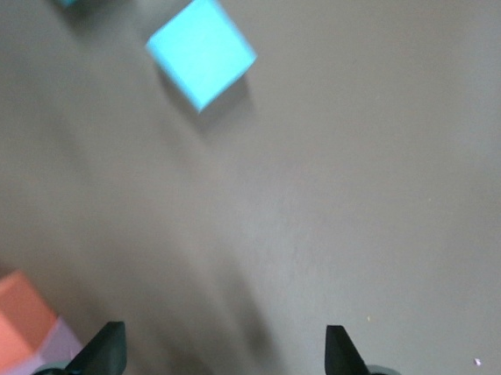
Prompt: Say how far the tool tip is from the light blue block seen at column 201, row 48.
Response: 8.4 inches

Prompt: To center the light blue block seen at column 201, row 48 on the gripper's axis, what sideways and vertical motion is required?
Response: left by 1.0 inches and up by 7.1 inches

